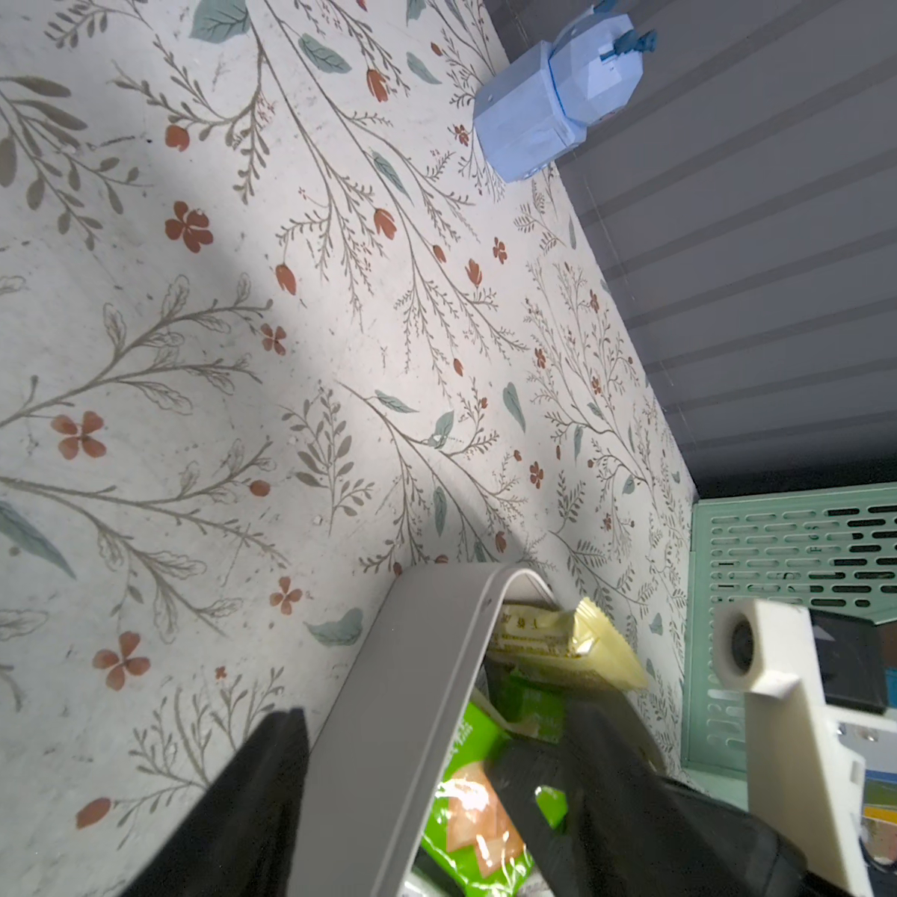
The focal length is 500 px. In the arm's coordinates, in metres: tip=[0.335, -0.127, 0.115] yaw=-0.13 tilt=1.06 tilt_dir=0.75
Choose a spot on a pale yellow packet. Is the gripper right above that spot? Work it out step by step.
Pale yellow packet: pixel (565, 649)
Where the gripper would land: (187, 678)
Offset right in the image ≈ 0.119 m
Offset up in the image ≈ 0.005 m
Image right, in the arm's axes = (cos(yaw), sin(yaw)) = (cos(-0.13), sin(-0.13)) = (0.992, -0.130)
Image up, in the arm's axes = (-sin(yaw), cos(yaw)) = (0.130, 0.992)
Move = offset right · image right + offset up · image up = 0.119 · (0.992, -0.130) + 0.005 · (0.130, 0.992) = (0.119, -0.011) m
New position = tip + move = (0.335, -0.127) + (0.119, -0.011) = (0.454, -0.138) m
Length of the move = √(0.119² + (-0.011)²) = 0.120 m
Lined up (within 0.02 m)? 0.120 ≥ 0.02, so no
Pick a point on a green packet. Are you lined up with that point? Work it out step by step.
Green packet: pixel (470, 836)
Where the gripper would land: (187, 678)
Offset right in the image ≈ 0.087 m
Offset up in the image ≈ -0.053 m
Image right, in the arm's axes = (cos(yaw), sin(yaw)) = (cos(-0.13), sin(-0.13)) = (0.992, -0.130)
Image up, in the arm's axes = (-sin(yaw), cos(yaw)) = (0.130, 0.992)
Move = offset right · image right + offset up · image up = 0.087 · (0.992, -0.130) + (-0.053) · (0.130, 0.992) = (0.079, -0.064) m
New position = tip + move = (0.335, -0.127) + (0.079, -0.064) = (0.414, -0.191) m
Length of the move = √(0.079² + (-0.064)²) = 0.102 m
Lined up (within 0.02 m)? 0.102 ≥ 0.02, so no
